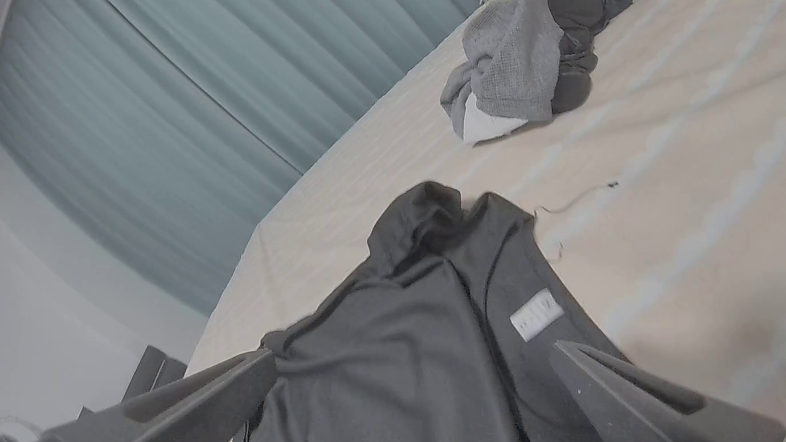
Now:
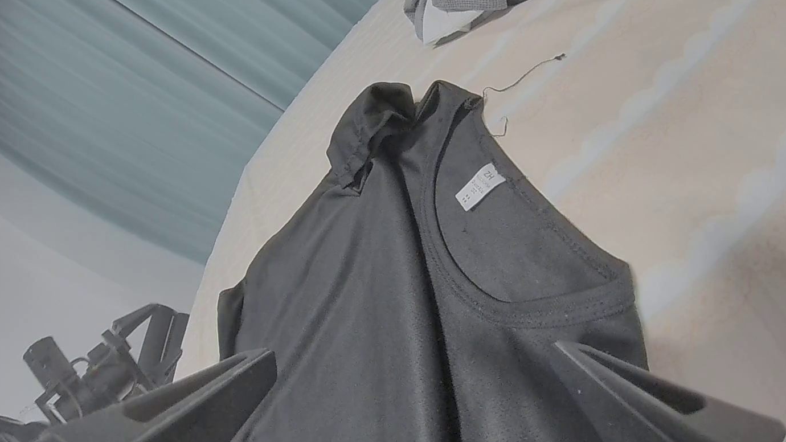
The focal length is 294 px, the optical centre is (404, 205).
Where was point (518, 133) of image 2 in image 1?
[573, 262]
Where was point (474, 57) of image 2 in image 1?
[520, 169]
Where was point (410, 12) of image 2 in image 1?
[446, 103]
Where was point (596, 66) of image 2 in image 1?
[648, 200]
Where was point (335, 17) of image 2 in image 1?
[360, 89]
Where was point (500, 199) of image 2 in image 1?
[559, 332]
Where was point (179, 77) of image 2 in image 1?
[203, 127]
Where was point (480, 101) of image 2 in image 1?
[532, 220]
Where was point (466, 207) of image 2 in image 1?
[524, 335]
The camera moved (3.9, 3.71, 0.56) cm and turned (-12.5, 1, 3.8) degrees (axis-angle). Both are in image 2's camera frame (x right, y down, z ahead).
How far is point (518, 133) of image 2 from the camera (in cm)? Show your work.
In image 1: (573, 262)
Lens distortion: too large to triangulate
Estimated depth ≈ 18.0 cm
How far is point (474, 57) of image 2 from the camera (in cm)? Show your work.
In image 1: (520, 169)
Lens distortion: too large to triangulate
Estimated depth ≈ 26.1 cm
